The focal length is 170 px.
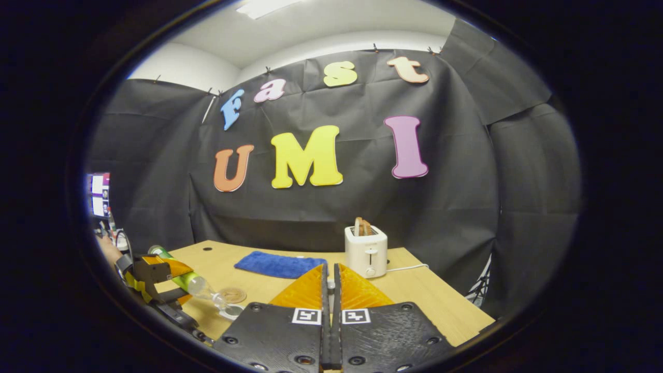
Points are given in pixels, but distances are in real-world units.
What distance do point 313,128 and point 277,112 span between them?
271 mm

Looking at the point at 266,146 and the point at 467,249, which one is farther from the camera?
the point at 266,146

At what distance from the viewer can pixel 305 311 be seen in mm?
69

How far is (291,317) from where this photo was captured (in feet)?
0.204

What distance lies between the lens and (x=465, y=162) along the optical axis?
537 millimetres

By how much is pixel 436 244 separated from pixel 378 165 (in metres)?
0.471

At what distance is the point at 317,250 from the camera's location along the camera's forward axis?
797 mm

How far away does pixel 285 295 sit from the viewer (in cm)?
8.7

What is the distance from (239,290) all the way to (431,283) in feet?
1.955

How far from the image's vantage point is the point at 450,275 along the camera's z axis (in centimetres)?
58.0

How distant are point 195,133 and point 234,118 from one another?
1.403 feet

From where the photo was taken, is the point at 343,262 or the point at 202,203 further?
the point at 202,203

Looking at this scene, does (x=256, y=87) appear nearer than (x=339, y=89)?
No

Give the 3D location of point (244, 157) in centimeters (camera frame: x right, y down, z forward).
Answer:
(-47.2, -28.4, 83.3)

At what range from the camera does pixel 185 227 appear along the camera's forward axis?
89.2 centimetres

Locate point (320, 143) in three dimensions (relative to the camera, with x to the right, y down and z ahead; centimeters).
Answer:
(-4.0, -29.8, 72.4)

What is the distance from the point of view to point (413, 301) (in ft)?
1.075

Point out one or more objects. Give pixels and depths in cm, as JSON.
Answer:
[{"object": "toaster", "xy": [365, 250], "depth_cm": 46.8}, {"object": "blue cloth", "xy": [279, 263], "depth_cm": 64.0}]
